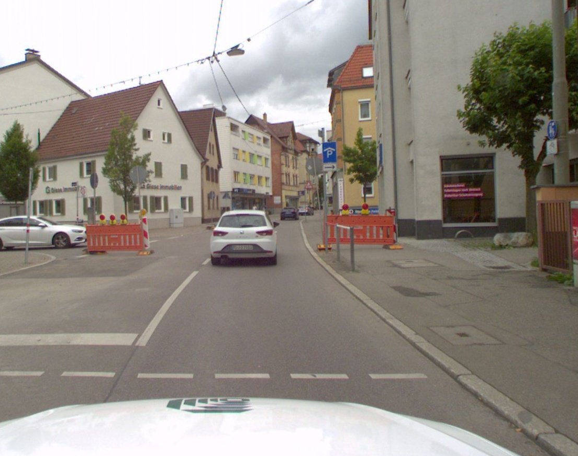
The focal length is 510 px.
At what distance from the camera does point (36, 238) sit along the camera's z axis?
1959 centimetres

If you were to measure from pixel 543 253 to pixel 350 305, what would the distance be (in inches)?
210

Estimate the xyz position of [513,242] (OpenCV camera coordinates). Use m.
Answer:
(6.12, 0.37, 15.76)

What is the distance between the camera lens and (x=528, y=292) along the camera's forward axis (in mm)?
8617

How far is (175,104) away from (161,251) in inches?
894

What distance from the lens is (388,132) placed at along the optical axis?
71.3ft

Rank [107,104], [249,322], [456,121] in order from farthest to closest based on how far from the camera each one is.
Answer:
[107,104], [456,121], [249,322]

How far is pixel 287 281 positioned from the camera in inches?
412

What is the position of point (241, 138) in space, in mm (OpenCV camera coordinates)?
(-6861, -11896, 67906)

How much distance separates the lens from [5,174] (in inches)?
1073

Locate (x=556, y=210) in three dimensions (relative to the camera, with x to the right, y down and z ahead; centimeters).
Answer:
(516, -37, 1122)

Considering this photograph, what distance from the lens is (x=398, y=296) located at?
8.29 meters

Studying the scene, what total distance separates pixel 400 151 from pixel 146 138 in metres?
19.9

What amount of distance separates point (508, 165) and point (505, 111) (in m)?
4.32

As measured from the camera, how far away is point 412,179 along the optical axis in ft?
71.2

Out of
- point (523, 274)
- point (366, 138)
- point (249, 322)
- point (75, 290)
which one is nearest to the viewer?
point (249, 322)

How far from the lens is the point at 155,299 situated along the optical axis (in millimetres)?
8140

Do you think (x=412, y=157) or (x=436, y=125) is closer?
(x=436, y=125)

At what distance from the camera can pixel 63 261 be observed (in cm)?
1477

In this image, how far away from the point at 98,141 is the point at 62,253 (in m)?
18.3

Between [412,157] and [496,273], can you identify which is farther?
[412,157]

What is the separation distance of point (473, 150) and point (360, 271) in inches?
401
